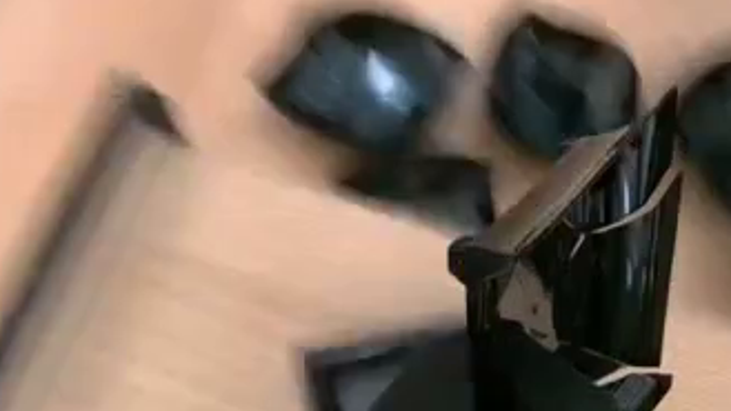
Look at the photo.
Between the spot at pixel (343,207) and the spot at pixel (692,134), how far is it, in inches?
The estimated distance from the spot at pixel (343,207) to the spot at pixel (692,134) is 9.7 inches.
Say the depth of the spot at pixel (25,65). (in inches)
The distance between the lens and the spot at pixel (25,65) is 16.2 inches.
Determine the distance from the spot at pixel (347,172) to the spot at pixel (343,54). (in inches)
Straight-line distance, the spot at pixel (347,172) to the spot at pixel (343,54): 2.4 inches.
From the camera's point of view, is the spot at pixel (343,207) more than 20 inches away? Yes or no?
No
Of the two, the spot at pixel (461,163) and the spot at pixel (443,298), which one is farther back?
Checking the spot at pixel (461,163) against the spot at pixel (443,298), the farther from the camera turns out to be the spot at pixel (461,163).
Judging from the image, how far is the spot at pixel (461,163) from the spot at pixel (443,298), in inches?
Taking depth into account, the spot at pixel (461,163) and the spot at pixel (443,298) are 6.0 inches apart.
Checking: how far is the spot at pixel (343,54) from my camera right now, in inches?
The z-distance from the camera to the spot at pixel (343,54) is 14.9 inches.
What distance is the spot at pixel (692,134) from the camera at, in inches?
The camera sees the spot at pixel (692,134) at a depth of 15.1 inches.
